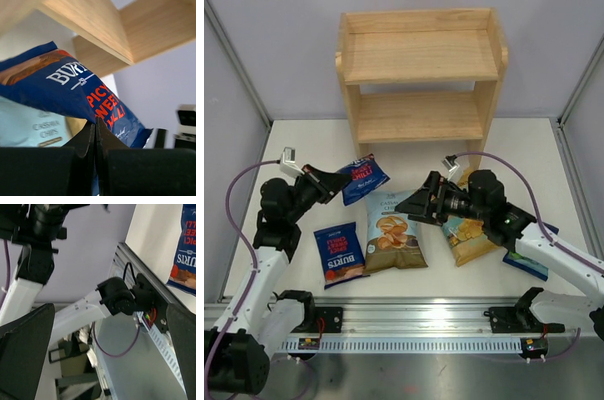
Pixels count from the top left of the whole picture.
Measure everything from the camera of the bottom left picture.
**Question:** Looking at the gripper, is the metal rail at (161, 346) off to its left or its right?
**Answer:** right

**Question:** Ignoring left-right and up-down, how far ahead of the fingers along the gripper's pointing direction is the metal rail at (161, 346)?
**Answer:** 12.1 cm

